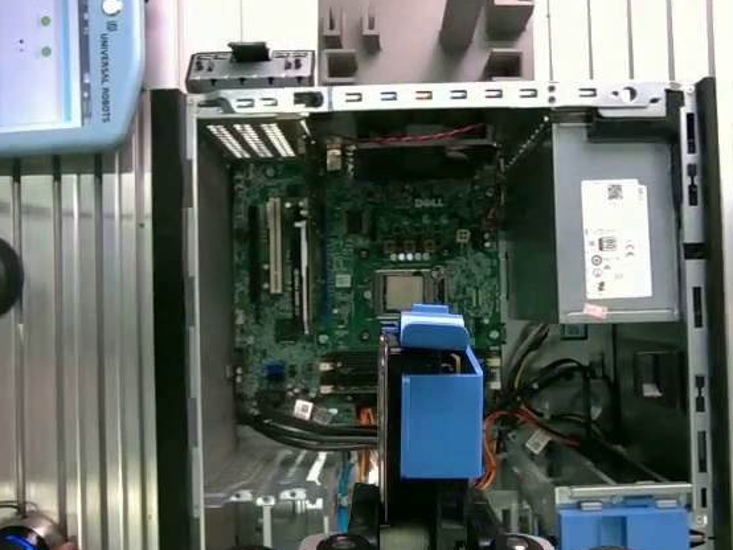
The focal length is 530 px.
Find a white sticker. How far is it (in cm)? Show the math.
Pixel: (615, 205)
Edge pixels: (614, 180), (619, 298)
Apparent span = sqrt((619 - 614)**2 + (298 - 180)**2) = 118 px
Physical span ~ 7.7 cm
Distance = focal length * physical span / apparent span = 530 * 7.7 / 118 = 34.6 cm
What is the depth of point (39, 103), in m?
0.466
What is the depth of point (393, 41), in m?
0.493
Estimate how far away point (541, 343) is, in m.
0.462
